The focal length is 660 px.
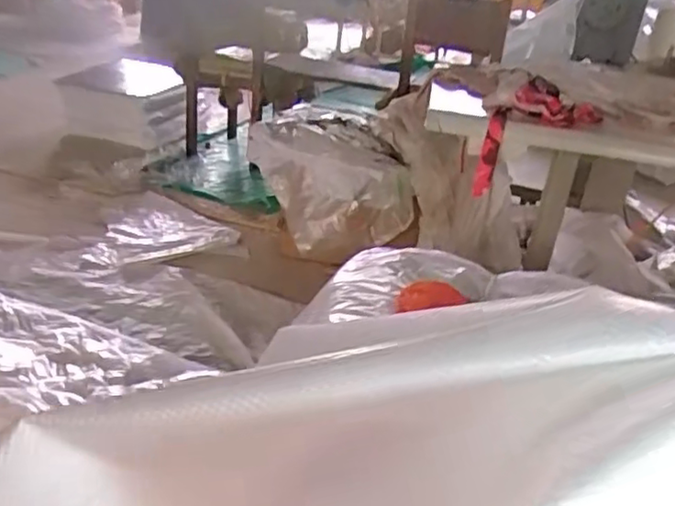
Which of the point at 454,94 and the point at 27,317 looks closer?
the point at 454,94

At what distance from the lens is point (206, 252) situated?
89.27 inches

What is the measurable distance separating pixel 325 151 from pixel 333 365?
76.44 inches

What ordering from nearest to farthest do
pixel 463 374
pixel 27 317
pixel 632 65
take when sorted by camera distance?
pixel 463 374 < pixel 27 317 < pixel 632 65

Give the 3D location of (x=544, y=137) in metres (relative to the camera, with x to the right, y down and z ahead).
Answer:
(0.407, -0.228, 1.326)

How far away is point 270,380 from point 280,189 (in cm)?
194.6

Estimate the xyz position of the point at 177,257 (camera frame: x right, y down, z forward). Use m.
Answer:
(-0.544, 0.015, 2.224)

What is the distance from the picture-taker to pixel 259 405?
21.9cm

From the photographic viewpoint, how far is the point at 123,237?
7.681ft

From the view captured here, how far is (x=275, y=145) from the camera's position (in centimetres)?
216.5

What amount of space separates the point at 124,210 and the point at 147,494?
2471 millimetres

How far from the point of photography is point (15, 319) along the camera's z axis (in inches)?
67.86

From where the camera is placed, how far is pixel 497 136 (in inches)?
49.08

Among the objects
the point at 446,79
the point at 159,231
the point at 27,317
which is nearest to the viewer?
the point at 446,79

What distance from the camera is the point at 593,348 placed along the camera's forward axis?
19.1 centimetres

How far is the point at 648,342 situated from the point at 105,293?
1901mm

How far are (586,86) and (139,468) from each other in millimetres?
1519

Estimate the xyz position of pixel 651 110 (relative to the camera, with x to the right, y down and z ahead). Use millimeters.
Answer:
(652, -295, 1409)

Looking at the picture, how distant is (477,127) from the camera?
132.4 cm

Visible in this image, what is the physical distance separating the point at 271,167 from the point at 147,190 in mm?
850

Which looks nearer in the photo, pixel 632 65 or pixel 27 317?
pixel 27 317

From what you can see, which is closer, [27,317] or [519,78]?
[519,78]

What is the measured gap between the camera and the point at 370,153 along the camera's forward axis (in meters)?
2.074
